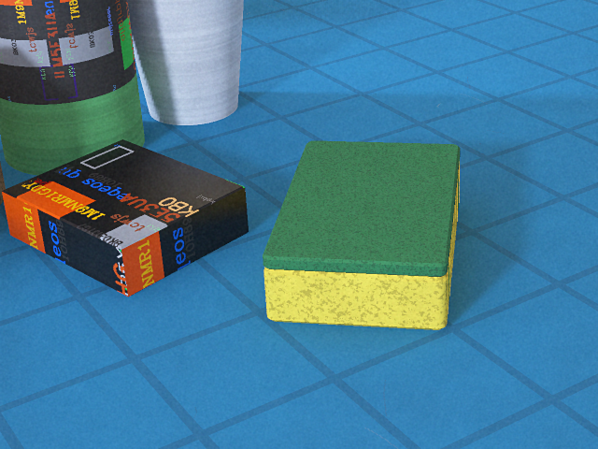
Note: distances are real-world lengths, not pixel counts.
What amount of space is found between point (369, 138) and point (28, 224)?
19.1cm

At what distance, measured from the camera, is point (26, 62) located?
0.553 metres

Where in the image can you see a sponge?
(365, 236)

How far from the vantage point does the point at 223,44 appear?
2.012ft

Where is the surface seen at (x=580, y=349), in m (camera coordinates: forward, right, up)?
(0.425, 0.106, -0.047)

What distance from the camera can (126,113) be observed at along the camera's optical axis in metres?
0.587

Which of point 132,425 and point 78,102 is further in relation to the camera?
point 78,102

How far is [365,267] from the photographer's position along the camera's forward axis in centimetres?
43.0

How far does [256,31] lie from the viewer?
2.525 ft

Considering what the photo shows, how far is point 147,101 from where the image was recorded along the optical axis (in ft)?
2.108

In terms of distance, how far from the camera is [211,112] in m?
0.631

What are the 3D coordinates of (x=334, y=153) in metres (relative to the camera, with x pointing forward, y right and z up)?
(0.516, 0.016, 0.032)

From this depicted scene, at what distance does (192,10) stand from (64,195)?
141 millimetres

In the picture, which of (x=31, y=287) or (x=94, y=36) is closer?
(x=31, y=287)

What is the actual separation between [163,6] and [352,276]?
8.88 inches

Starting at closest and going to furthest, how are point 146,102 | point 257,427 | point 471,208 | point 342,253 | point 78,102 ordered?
point 257,427 < point 342,253 < point 471,208 < point 78,102 < point 146,102

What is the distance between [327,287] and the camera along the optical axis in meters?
0.438

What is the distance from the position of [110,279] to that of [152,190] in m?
0.051
